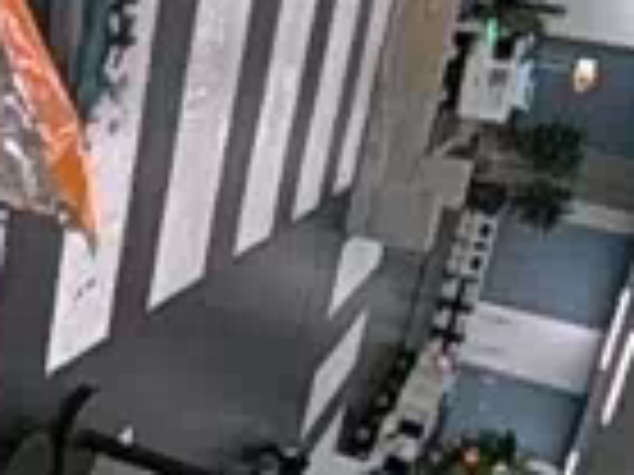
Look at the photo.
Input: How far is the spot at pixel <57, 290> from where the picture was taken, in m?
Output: Approximately 2.61 m
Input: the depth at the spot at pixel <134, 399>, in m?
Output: Approximately 3.46 m
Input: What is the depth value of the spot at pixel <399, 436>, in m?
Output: Approximately 10.25 m
